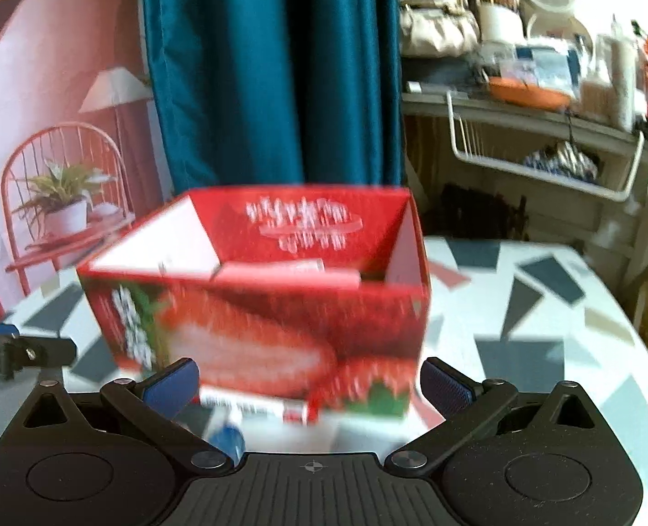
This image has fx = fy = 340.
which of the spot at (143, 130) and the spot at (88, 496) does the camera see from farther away the spot at (143, 130)
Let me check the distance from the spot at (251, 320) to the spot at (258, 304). They're about 0.6 inches apart.
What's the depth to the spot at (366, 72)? I'd estimate 19.4 inches.
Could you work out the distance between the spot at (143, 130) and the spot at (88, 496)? Around 43.6 inches.
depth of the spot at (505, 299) Its depth is about 16.0 inches.
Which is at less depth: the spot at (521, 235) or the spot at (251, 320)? The spot at (251, 320) is in front.
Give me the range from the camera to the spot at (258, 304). About 8.9 inches.
